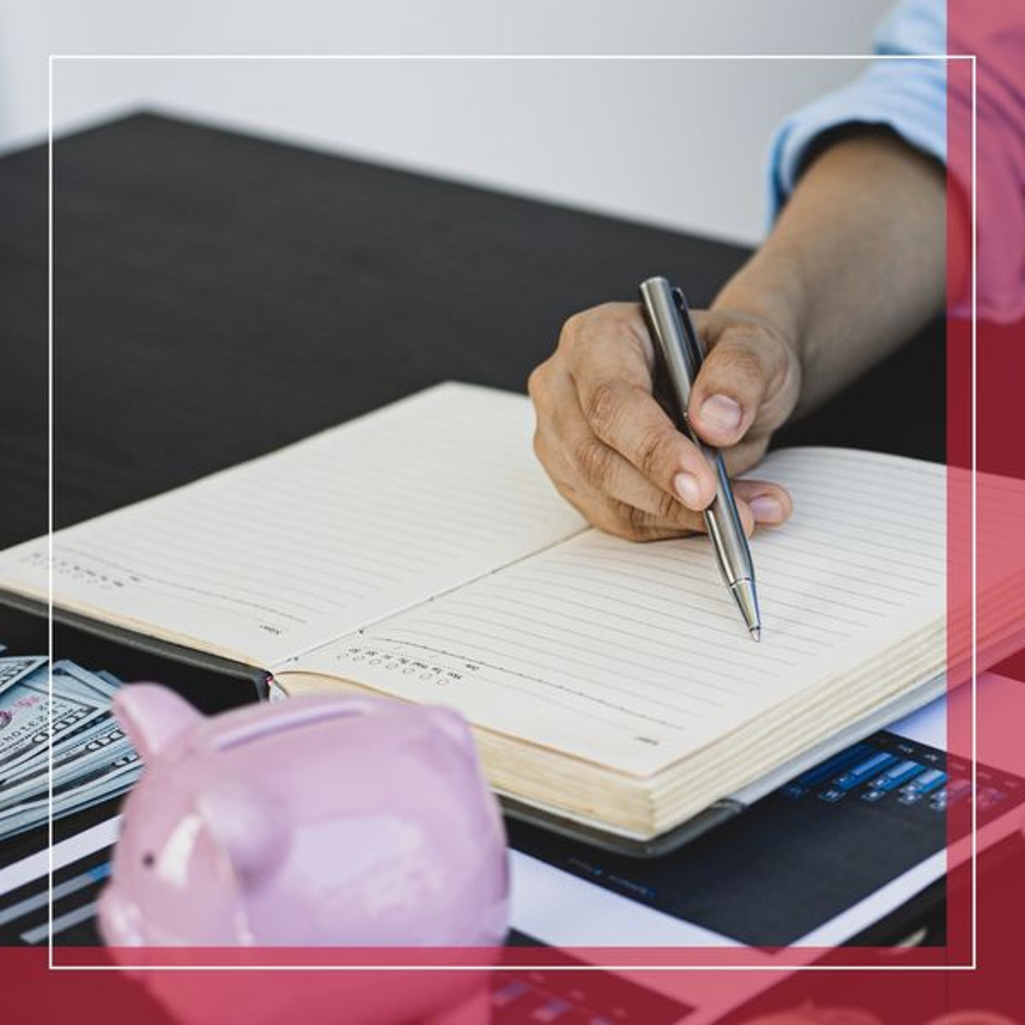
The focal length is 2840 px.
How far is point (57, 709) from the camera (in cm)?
93.6
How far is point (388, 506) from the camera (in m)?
1.057
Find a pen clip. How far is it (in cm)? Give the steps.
Location: (689, 328)
Edge pixels: (675, 286), (699, 368)
Size in pixels = sqrt((699 - 675)^2 + (368 - 286)^2) = 85 px
Physical size ≈ 3.1 cm
Distance from the camera = focal length * physical size / size in pixels = 2840 * 3.1 / 85 = 103.6 cm
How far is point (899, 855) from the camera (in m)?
0.841
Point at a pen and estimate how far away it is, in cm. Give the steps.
Location: (675, 397)
Edge pixels: (655, 277), (757, 639)
Size in pixels = sqrt((757 - 655)^2 + (639 - 277)^2) = 376 px
Physical size ≈ 13.4 cm
Distance from the camera = focal length * physical size / size in pixels = 2840 * 13.4 / 376 = 101.2 cm
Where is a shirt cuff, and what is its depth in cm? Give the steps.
Location: (865, 105)
Edge pixels: (769, 161), (945, 81)
Size in pixels = sqrt((945 - 769)^2 + (161 - 81)^2) = 193 px
Physical size ≈ 9.1 cm
Distance from the camera = focal length * physical size / size in pixels = 2840 * 9.1 / 193 = 133.9 cm
